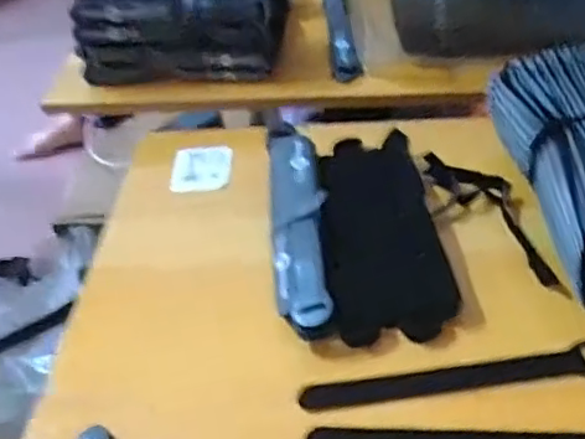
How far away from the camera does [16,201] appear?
2.102 metres

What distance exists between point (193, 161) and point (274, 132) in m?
0.087

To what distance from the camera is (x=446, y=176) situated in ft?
1.881

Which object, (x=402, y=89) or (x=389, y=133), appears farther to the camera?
(x=402, y=89)

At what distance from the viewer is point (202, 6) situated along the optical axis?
27.68 inches

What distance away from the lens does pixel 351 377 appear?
465 millimetres

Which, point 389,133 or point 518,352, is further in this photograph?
point 389,133

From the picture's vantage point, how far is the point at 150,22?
0.714m

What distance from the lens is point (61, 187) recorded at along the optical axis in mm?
2130

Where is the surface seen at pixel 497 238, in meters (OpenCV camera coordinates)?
(0.158, 0.015, 0.534)

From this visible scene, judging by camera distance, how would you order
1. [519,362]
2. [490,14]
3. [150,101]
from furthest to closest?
[150,101] > [490,14] > [519,362]

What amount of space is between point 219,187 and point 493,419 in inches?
12.56

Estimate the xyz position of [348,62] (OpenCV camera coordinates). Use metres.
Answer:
(0.059, -0.164, 0.734)

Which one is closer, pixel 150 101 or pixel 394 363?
pixel 394 363

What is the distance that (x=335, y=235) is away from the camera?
524 mm

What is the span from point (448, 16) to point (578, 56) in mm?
170

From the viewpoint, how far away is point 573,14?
65.2cm

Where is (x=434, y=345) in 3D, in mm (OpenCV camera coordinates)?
(96, 85, 470)

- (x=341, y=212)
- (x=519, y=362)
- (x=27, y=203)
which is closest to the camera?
(x=519, y=362)

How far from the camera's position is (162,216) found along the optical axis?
0.604 m

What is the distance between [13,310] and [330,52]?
54.2 cm

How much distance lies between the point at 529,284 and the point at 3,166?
74.17 inches

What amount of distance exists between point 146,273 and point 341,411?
213 millimetres
